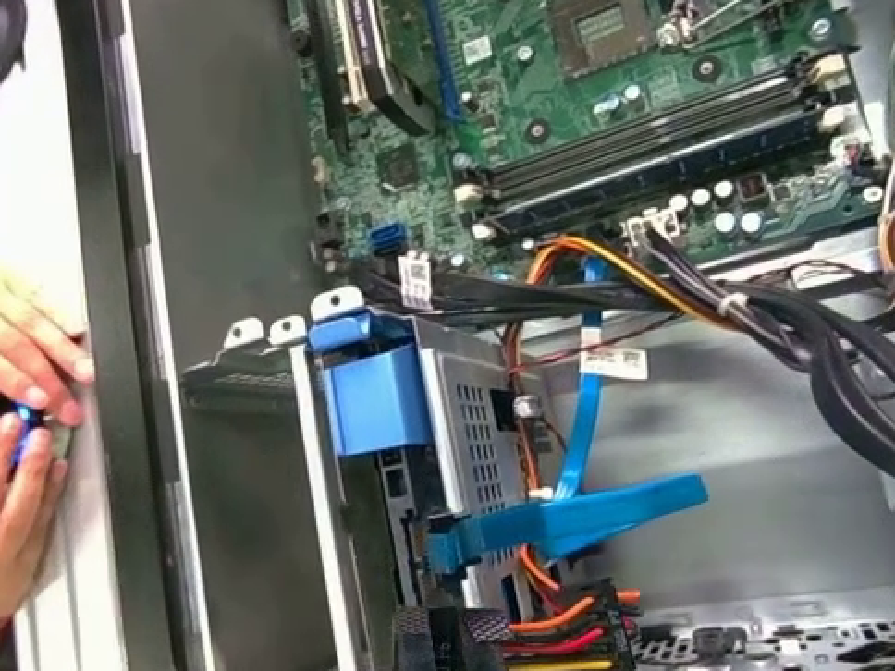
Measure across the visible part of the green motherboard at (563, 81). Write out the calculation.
True size ≈ 25.5 cm
Edges: (306, 100), (846, 61)
Size in pixels = √((846 − 306)² + (100 − 61)²) = 541 px
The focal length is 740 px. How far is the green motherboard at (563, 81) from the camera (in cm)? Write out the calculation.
Distance = focal length × true size ÷ size in pixels = 740 × 25.5 ÷ 541 = 34.9 cm
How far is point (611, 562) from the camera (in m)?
0.328
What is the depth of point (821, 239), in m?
0.296
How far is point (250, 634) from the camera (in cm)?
25.5
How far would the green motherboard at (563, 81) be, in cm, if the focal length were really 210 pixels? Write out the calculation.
Distance = focal length × true size ÷ size in pixels = 210 × 25.5 ÷ 541 = 9.9 cm
